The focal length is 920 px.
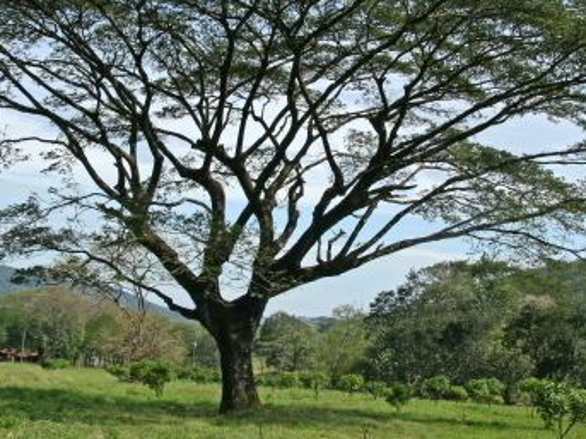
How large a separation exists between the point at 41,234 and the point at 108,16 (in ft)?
16.7

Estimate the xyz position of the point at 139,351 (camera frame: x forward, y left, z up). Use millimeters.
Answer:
(63079, 10440, -8900)

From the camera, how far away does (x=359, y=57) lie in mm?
22104

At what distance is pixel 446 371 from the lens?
59.4 meters

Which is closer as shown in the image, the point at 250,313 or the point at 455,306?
the point at 250,313

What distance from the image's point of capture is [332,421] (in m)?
22.3

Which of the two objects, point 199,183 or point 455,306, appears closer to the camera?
point 199,183

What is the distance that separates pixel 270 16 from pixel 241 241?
496 centimetres

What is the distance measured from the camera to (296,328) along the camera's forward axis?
249 feet

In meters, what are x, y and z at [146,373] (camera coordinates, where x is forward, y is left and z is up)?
(29.53, 4.66, -4.86)

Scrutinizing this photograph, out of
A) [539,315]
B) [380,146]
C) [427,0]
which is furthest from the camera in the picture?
[539,315]

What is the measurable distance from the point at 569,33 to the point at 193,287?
1032 centimetres

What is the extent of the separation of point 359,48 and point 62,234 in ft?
26.5

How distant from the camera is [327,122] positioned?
948 inches

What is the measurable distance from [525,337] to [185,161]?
38.2 metres

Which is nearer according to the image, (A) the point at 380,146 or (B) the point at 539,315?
(A) the point at 380,146

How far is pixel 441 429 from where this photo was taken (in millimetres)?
23378

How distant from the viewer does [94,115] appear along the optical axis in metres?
23.1

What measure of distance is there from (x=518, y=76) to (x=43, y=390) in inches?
625

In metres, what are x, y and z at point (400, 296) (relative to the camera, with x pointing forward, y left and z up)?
(65.50, -7.60, -5.40)

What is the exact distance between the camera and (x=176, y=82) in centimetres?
2364

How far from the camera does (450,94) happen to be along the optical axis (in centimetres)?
2285

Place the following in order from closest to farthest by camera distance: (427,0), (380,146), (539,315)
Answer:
(427,0)
(380,146)
(539,315)
